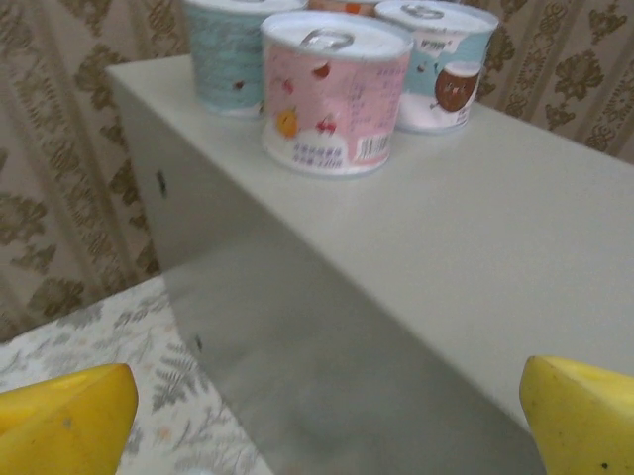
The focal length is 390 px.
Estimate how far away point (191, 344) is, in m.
0.47
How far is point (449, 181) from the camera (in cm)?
20.8
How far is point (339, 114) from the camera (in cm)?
18.0
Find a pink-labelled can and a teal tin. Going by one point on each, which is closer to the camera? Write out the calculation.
Pink-labelled can: at (335, 66), depth ≈ 16.5 cm
Teal tin: at (225, 37), depth ≈ 21.5 cm
Compare the depths: 16.5 < 21.5
Closer: pink-labelled can
